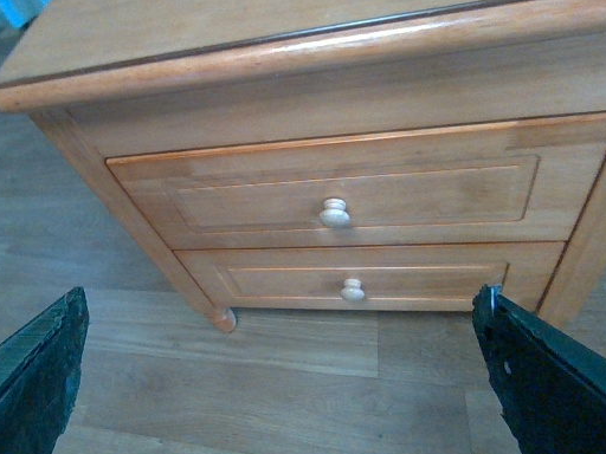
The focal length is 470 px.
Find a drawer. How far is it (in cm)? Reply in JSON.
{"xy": [423, 277], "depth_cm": 48.1}
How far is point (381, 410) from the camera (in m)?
0.587
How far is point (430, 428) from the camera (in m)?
0.559
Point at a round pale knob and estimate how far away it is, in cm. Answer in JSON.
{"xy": [333, 216], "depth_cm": 38.3}
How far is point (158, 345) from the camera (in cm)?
73.7
